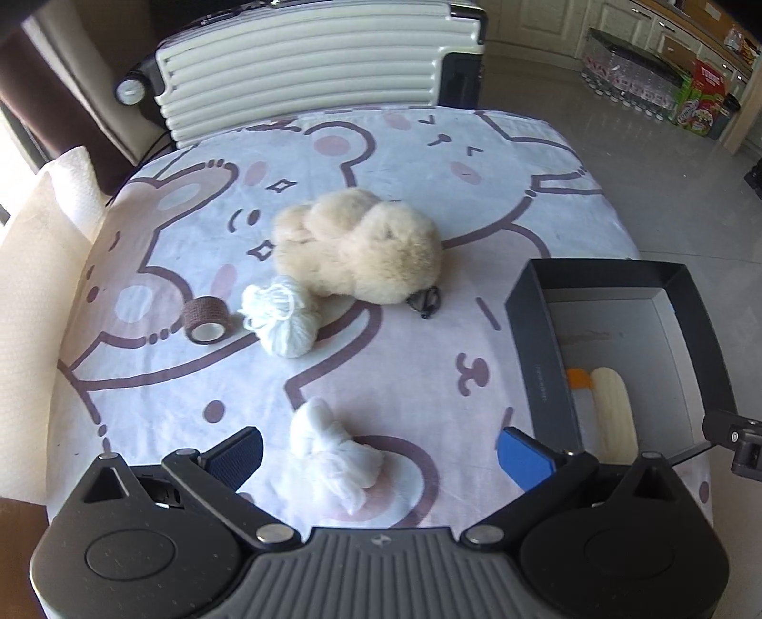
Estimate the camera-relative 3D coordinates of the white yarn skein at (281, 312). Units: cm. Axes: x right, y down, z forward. [-7.2, -2.7, 25.5]
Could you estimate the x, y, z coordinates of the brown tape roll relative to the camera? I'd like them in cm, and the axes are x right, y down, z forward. [-14.4, -2.9, 26.8]
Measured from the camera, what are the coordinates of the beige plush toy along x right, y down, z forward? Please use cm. [-1.7, -7.6, 24.9]
